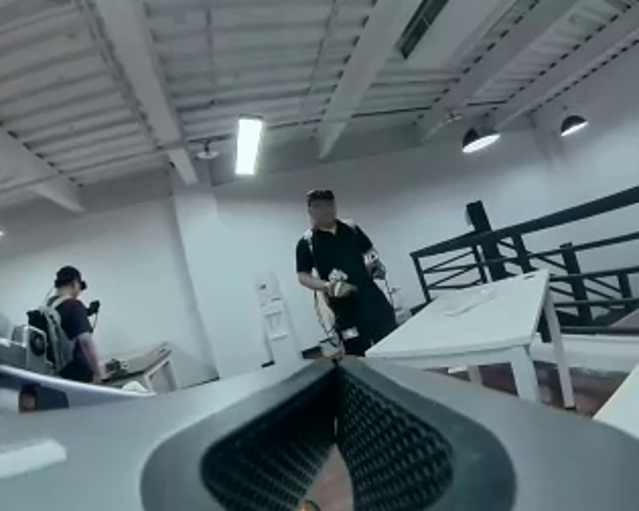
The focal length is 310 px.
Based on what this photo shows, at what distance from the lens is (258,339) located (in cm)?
366.9

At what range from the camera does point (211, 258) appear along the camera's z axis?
11.980 ft

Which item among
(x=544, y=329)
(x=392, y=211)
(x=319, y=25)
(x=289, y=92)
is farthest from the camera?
(x=392, y=211)

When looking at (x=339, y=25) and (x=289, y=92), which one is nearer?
(x=339, y=25)

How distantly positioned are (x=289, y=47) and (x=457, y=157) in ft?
10.668

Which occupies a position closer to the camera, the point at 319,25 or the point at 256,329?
the point at 319,25

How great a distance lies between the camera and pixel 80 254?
3.434 meters

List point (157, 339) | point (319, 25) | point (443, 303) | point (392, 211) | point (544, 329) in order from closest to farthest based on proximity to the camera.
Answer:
point (443, 303) < point (544, 329) < point (319, 25) < point (157, 339) < point (392, 211)

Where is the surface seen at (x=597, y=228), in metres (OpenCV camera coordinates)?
(4.182, -0.284, 3.607)

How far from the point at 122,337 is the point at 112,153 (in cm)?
215.7

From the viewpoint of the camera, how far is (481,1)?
5.087 feet

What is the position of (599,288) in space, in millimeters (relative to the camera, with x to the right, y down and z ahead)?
(3996, 620, 3467)

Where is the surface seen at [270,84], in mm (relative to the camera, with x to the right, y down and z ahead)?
(-474, -1565, 2558)

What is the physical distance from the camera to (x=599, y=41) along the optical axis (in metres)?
2.347

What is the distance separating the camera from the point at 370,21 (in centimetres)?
194.1

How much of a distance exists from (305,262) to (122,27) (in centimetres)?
169.9

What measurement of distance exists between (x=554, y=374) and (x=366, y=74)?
2605 mm

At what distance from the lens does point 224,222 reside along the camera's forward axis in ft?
12.222

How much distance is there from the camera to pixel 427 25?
1862mm

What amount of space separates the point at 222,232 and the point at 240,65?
203.2 centimetres

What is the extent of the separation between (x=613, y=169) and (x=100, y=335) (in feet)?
25.017

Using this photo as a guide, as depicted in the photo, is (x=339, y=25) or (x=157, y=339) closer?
(x=339, y=25)

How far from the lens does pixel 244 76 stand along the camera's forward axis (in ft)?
7.672
